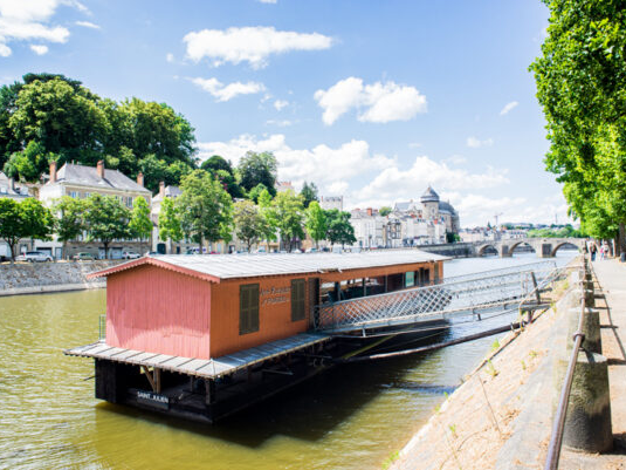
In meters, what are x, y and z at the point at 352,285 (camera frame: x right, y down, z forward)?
(2.22, 2.81, 24.07)

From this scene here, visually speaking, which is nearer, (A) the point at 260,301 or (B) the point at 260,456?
(B) the point at 260,456

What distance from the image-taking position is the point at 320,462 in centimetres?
1127

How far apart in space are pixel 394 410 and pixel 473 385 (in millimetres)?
3416

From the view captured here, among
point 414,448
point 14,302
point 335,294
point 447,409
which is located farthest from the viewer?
point 14,302

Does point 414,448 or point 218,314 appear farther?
point 218,314

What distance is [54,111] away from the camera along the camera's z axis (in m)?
74.1

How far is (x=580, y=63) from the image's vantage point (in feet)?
49.7

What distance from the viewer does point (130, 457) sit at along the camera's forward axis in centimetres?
1177

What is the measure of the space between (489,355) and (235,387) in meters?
9.50

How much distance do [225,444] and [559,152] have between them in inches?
1076

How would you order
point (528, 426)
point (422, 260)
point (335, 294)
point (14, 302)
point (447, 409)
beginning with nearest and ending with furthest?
point (528, 426), point (447, 409), point (335, 294), point (422, 260), point (14, 302)

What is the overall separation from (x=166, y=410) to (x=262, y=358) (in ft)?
12.0

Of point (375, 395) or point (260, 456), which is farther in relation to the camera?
point (375, 395)

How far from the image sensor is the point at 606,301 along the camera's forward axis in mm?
15710

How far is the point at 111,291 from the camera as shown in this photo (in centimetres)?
1590

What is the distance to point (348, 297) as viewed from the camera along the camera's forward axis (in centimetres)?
2279

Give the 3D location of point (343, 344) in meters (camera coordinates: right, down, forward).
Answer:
(1.45, 5.16, 20.50)

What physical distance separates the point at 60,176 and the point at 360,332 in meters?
60.9

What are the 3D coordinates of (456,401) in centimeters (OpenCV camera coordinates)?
(388, 448, 1162)

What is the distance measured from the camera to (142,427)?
13.5 metres

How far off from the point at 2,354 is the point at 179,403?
1364cm

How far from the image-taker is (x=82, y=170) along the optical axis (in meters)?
67.8
